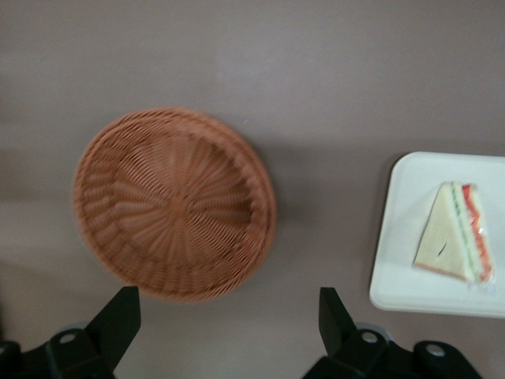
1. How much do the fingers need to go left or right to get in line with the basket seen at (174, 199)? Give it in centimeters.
Should be 11.0 cm left.
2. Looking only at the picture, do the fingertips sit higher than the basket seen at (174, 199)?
No.
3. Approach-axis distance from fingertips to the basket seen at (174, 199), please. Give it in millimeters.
Around 317 mm to go.
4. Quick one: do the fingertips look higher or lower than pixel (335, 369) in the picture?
In the picture, the fingertips appear higher than pixel (335, 369).
